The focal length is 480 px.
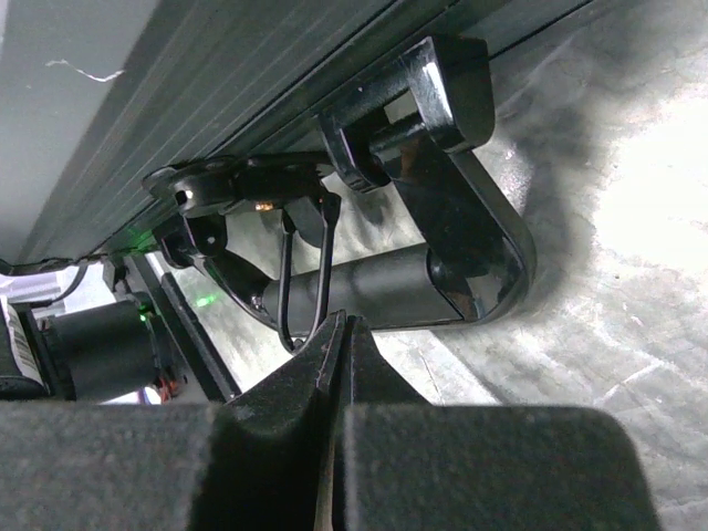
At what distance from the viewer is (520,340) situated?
133 millimetres

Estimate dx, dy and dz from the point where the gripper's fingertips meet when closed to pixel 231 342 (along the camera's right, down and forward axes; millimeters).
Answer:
(-67, 26, 125)

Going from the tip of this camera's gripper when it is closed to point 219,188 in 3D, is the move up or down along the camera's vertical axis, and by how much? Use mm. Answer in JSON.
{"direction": "up", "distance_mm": 38}

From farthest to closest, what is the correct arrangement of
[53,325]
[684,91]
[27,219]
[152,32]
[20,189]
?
[53,325]
[27,219]
[20,189]
[684,91]
[152,32]

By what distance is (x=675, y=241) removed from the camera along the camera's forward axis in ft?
0.326

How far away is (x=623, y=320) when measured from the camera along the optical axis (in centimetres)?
11.1

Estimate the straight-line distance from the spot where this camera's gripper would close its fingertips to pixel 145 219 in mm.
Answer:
83

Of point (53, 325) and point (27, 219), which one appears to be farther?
point (53, 325)

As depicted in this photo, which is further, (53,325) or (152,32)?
(53,325)

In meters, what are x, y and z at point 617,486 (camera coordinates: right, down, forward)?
(0.017, 0.014, 0.030)

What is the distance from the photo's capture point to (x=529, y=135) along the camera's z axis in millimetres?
119

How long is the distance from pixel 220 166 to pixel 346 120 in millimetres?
39

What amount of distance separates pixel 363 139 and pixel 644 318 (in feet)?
0.247

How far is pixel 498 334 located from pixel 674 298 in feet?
0.155

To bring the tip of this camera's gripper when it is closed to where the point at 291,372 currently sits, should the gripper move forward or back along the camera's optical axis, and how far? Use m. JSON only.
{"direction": "back", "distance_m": 0.054}

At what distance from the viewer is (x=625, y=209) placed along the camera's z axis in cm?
10.5

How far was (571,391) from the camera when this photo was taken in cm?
12.4

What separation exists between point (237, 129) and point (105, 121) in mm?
27

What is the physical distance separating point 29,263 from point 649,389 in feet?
0.741

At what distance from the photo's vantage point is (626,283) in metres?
0.108

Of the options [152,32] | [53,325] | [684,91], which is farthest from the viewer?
[53,325]

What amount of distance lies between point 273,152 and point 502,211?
6.2 centimetres

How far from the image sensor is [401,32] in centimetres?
7.7

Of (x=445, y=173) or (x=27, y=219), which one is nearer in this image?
(x=445, y=173)

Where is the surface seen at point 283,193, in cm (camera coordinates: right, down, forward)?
(-2.0, -2.1, 14.1)

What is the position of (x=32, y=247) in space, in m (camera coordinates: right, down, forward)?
(-0.115, -0.007, 0.173)

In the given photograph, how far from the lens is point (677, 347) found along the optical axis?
10.3 centimetres
